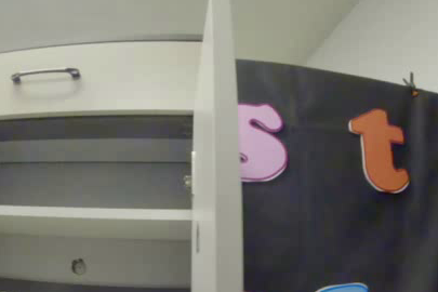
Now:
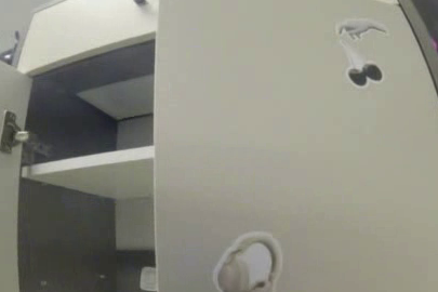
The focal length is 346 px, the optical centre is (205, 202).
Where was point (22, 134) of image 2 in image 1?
out of view
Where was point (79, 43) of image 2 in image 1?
out of view
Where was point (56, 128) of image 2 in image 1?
out of view
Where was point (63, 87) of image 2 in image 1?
out of view
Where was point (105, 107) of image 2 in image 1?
out of view
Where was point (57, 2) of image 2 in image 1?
out of view
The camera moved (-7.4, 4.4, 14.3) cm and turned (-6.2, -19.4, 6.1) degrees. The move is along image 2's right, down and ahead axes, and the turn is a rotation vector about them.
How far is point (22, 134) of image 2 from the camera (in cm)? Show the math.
In image 1: out of view, so can't triangulate
Depth: about 39.7 cm
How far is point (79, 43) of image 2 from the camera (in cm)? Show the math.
In image 1: out of view, so can't triangulate
Depth: about 40.4 cm
